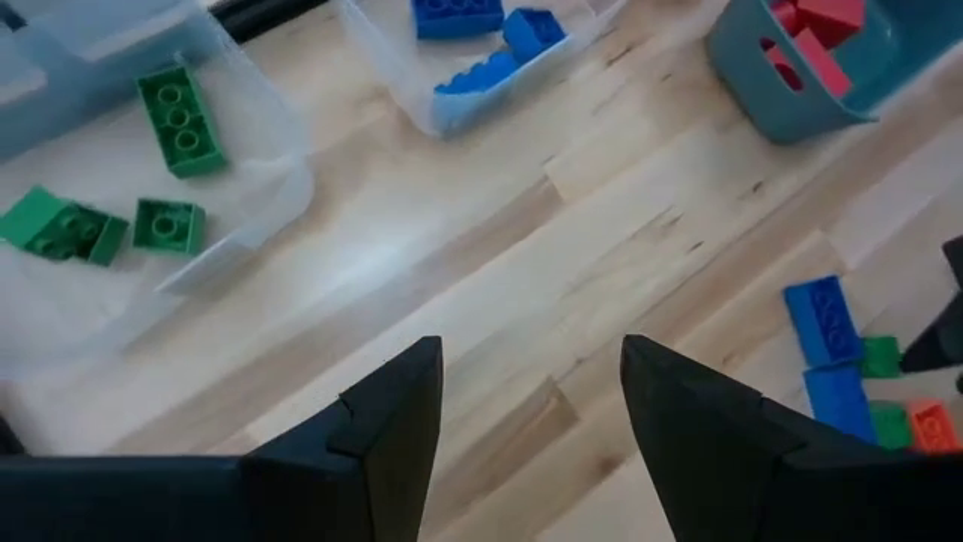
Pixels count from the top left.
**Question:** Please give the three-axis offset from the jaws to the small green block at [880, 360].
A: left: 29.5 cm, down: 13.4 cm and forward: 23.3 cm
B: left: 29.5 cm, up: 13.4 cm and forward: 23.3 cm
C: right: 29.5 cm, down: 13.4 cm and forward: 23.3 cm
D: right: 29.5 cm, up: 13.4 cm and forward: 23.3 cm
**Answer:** C

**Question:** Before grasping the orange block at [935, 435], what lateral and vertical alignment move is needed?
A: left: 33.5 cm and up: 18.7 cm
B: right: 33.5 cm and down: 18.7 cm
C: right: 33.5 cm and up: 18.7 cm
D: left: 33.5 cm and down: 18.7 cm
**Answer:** B

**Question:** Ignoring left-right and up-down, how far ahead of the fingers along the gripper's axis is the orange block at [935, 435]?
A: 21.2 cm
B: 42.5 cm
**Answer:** A

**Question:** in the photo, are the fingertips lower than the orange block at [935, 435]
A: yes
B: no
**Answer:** B

